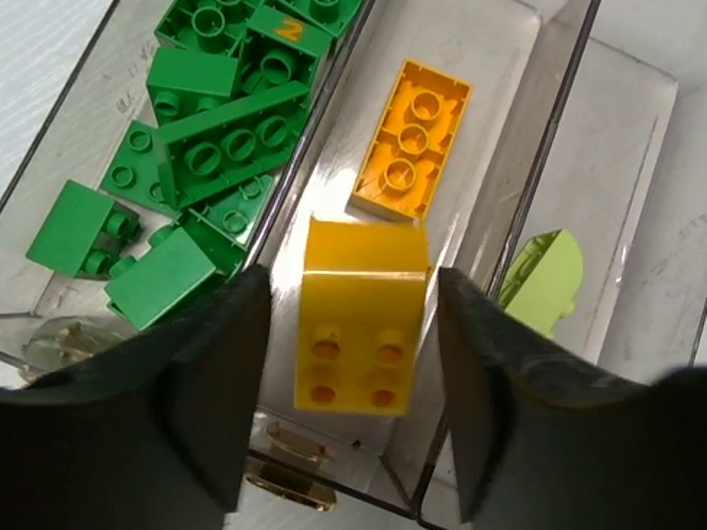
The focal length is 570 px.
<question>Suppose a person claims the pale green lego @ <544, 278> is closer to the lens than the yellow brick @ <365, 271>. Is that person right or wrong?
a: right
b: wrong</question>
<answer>b</answer>
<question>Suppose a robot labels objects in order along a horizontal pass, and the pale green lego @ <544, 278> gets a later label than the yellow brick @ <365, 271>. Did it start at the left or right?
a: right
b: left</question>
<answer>b</answer>
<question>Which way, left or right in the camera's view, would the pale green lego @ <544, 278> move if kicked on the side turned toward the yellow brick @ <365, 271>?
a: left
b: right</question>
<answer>b</answer>
